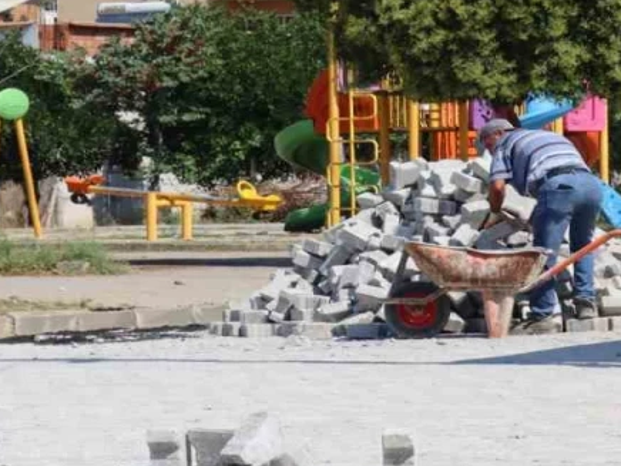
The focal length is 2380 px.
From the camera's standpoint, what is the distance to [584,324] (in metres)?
18.5

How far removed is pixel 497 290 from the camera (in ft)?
57.8

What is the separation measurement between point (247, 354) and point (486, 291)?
72.8 inches

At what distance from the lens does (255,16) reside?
5720cm

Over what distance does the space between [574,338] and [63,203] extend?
124 ft

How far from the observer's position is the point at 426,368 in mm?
15454

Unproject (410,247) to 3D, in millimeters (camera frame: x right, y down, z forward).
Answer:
(741, 105, 17634)

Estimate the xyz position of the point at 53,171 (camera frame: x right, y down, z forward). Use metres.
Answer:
(-6.03, -1.44, 55.72)

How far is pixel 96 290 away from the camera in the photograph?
2528cm

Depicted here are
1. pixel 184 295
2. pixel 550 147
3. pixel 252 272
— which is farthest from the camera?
pixel 252 272

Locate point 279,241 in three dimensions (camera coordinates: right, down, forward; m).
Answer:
(-0.52, 0.14, 40.29)

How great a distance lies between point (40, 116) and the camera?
181 feet

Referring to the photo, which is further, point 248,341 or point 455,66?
point 455,66

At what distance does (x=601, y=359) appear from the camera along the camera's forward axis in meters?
15.6

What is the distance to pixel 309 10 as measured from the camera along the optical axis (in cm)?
3156

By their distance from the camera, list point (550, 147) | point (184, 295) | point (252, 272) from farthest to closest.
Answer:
point (252, 272) > point (184, 295) > point (550, 147)

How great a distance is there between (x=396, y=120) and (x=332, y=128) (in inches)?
44.3

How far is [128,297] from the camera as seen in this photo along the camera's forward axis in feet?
79.4

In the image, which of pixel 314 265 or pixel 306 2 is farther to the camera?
pixel 306 2

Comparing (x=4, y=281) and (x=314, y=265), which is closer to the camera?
(x=314, y=265)

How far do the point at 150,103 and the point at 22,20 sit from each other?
33.8 ft

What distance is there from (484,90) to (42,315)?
8.89 meters

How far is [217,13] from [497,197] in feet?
131
